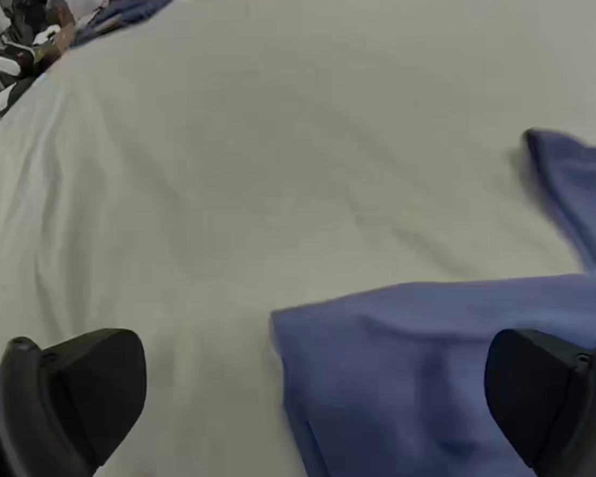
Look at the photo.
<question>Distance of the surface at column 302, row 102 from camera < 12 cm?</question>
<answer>Nope.</answer>
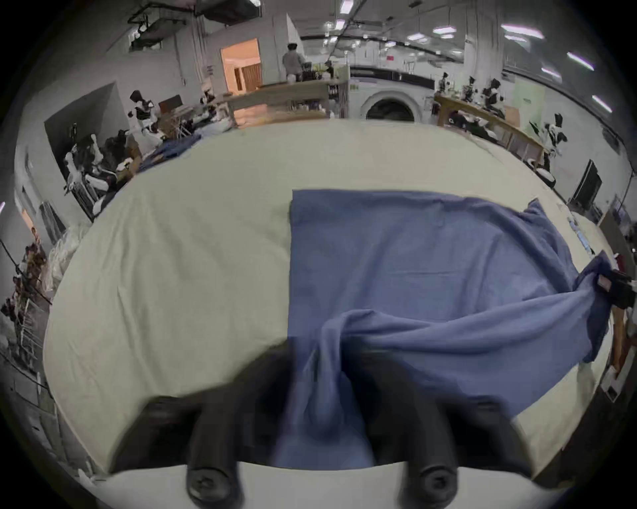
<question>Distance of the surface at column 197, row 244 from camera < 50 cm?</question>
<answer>Yep.</answer>
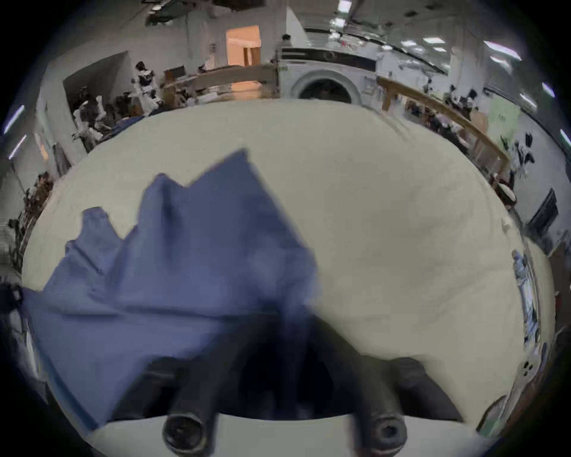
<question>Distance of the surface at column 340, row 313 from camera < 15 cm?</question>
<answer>Yep.</answer>
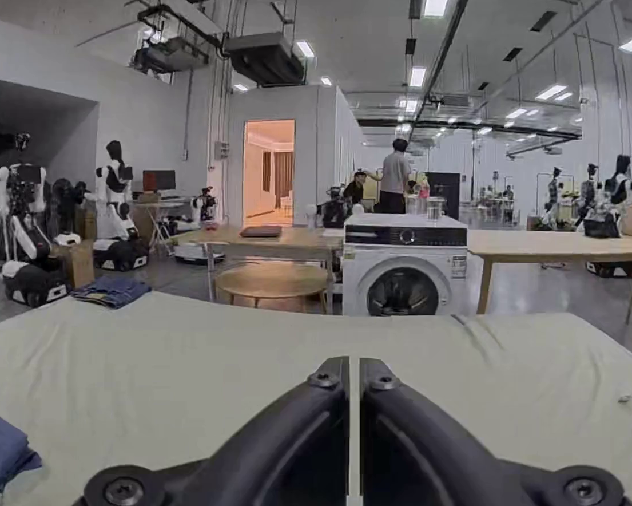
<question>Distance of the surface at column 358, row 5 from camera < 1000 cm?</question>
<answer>Yep.</answer>
